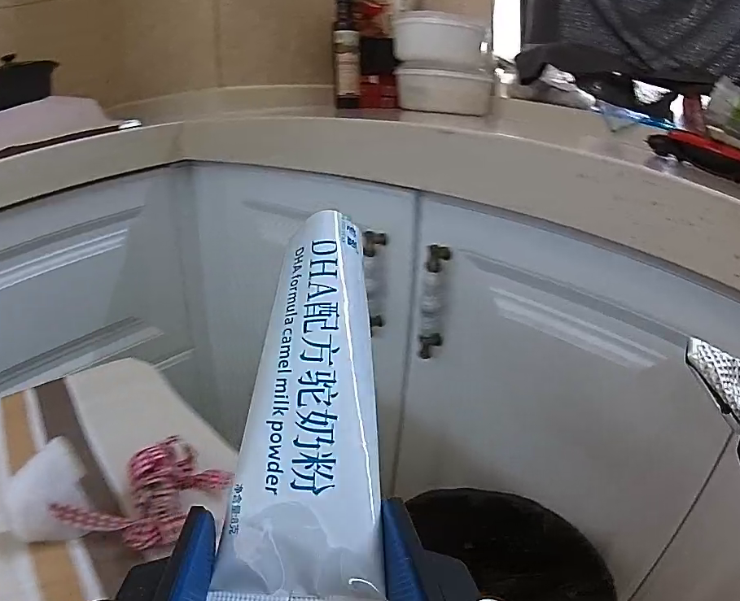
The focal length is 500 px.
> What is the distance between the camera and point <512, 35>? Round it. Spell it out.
thirty-seven inches
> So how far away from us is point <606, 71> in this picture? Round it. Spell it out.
thirty inches
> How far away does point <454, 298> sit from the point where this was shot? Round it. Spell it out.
nineteen inches
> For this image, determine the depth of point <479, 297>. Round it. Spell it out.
nineteen inches
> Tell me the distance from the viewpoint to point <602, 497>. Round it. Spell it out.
seventeen inches
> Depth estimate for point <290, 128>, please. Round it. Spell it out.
twenty-one inches
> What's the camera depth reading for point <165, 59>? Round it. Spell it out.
thirty-four inches
